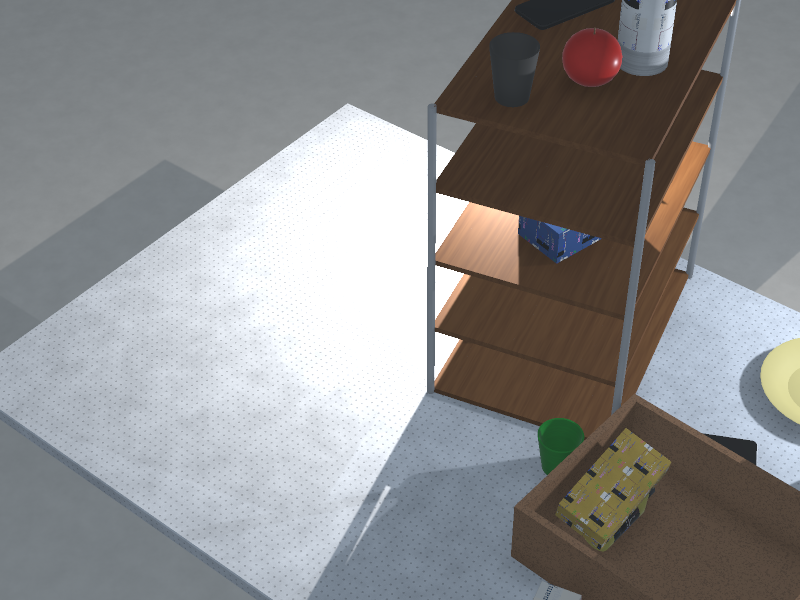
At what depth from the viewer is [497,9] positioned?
483.2 cm

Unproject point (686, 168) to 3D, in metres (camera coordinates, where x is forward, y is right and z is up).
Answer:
(2.332, 0.475, 0.218)

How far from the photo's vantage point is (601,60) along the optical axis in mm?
1952

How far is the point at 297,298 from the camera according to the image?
2.55 m

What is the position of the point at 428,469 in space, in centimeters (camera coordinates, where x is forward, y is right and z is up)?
(225.2, 4.6, -27.2)

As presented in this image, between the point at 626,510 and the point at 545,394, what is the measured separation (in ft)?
1.10

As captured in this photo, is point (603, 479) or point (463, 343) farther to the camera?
point (463, 343)

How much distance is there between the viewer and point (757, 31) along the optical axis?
4713 millimetres

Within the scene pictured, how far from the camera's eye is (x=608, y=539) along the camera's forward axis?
6.808ft

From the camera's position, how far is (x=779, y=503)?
208.4cm

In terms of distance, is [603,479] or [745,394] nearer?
[603,479]

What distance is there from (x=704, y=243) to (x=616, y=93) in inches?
79.17

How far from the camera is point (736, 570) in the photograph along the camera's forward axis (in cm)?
209.8

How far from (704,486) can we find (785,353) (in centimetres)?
35.3

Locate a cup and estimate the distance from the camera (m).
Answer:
[557, 441], 2.252 m

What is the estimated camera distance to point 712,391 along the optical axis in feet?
7.77

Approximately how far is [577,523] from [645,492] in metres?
0.11

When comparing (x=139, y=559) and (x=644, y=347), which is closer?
(x=644, y=347)
